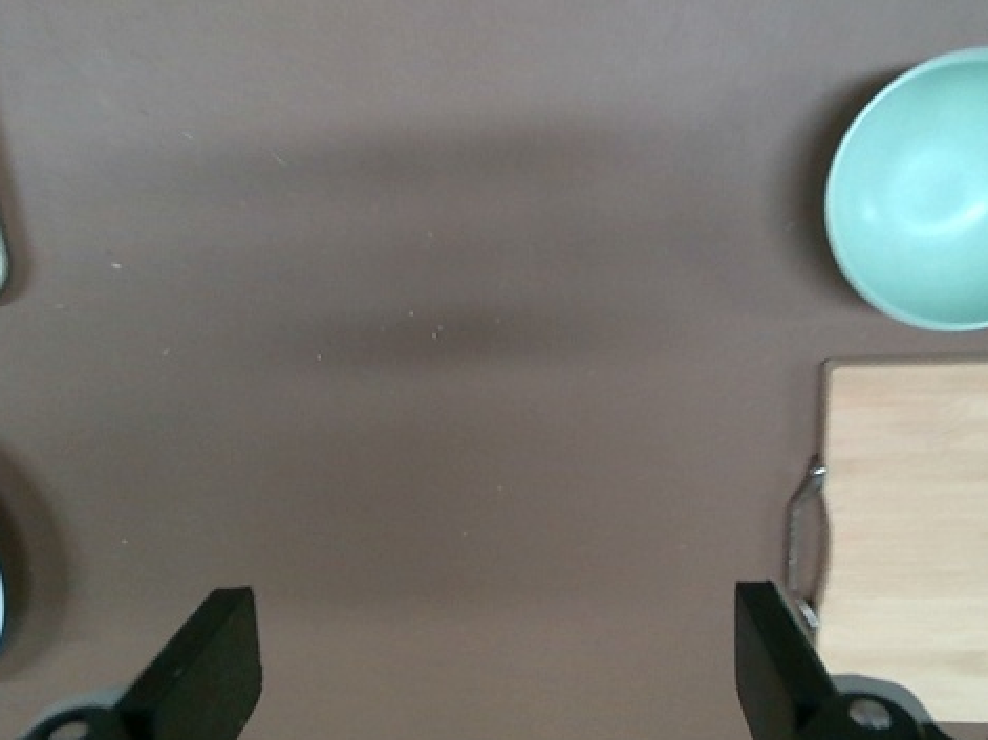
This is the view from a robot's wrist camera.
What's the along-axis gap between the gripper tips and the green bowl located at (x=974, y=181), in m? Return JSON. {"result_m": 0.267}
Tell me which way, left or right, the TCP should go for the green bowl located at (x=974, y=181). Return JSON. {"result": "right"}
